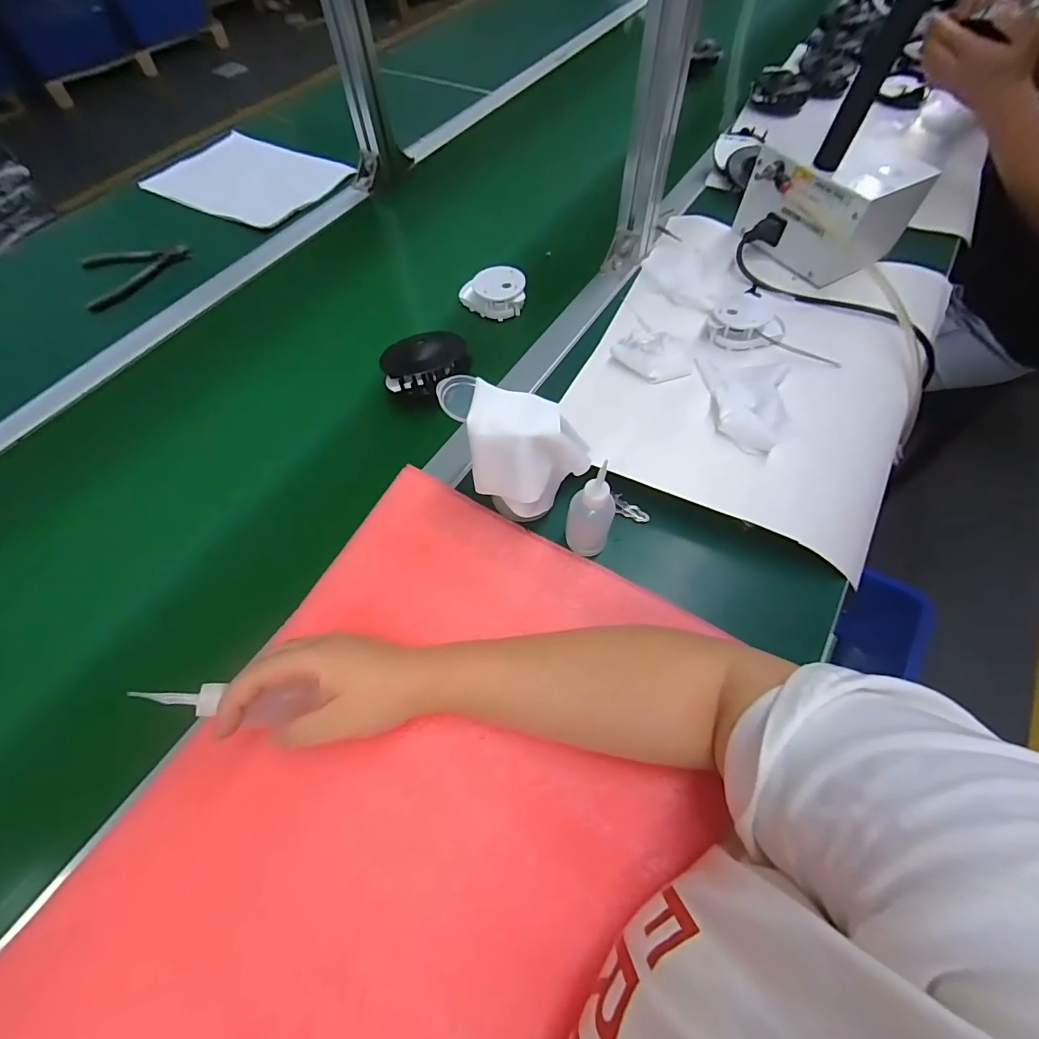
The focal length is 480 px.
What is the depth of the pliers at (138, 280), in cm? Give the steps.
Edge pixels: (81, 267), (190, 252)
Actual span across the view ≈ 15.3 cm
Apparent span = sqrt((190 - 81)^2 + (267 - 252)^2) = 110 px
Distance from the camera = focal length * actual span / apparent span = 480 * 15.3 / 110 = 66.8 cm
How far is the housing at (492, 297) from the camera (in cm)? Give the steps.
Edge pixels: (458, 294), (525, 294)
Actual span across the view ≈ 8.3 cm
Apparent span = 525 - 458 = 67 px
Distance from the camera = focal length * actual span / apparent span = 480 * 8.3 / 67 = 59.5 cm
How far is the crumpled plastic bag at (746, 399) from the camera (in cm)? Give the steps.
Edge pixels: (752, 366), (752, 453)
Actual span across the view ≈ 8.7 cm
Apparent span = 453 - 366 = 87 px
Distance from the camera = focal length * actual span / apparent span = 480 * 8.7 / 87 = 48.0 cm
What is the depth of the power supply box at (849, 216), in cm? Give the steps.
Edge pixels: (736, 212), (917, 211)
Actual span across the view ≈ 22.3 cm
Apparent span = sqrt((917 - 736)^2 + (212 - 211)^2) = 181 px
Distance from the camera = focal length * actual span / apparent span = 480 * 22.3 / 181 = 59.1 cm
